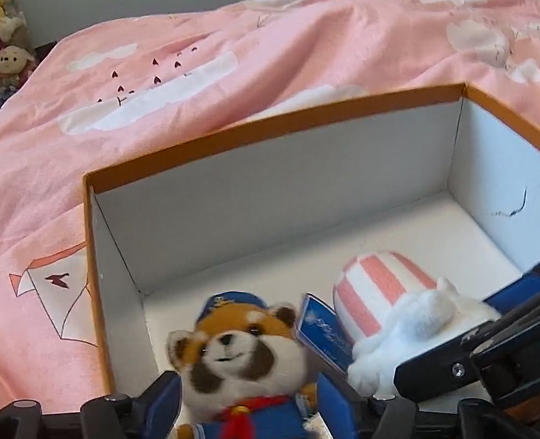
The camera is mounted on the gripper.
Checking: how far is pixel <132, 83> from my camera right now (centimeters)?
61.3 centimeters or so.
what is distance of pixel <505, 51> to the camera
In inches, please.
About 22.5 inches.
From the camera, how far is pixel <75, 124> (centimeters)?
About 44.8 centimeters.
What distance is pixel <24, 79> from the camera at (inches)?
64.1 inches, roughly.
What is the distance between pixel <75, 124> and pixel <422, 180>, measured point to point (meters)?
Close to 0.385 meters.
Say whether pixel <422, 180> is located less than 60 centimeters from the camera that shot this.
Yes
